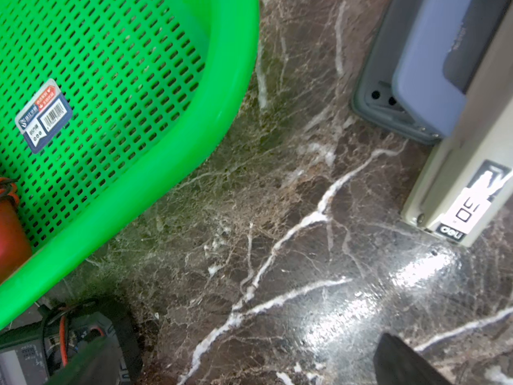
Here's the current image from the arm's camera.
the blue-and-white barcode sticker left or right of hand: Left
alignment offset from the gripper axis to the green basket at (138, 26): 8.1 cm to the left, 10.2 cm up
fingertip approach distance the blue-and-white barcode sticker: 16.8 cm
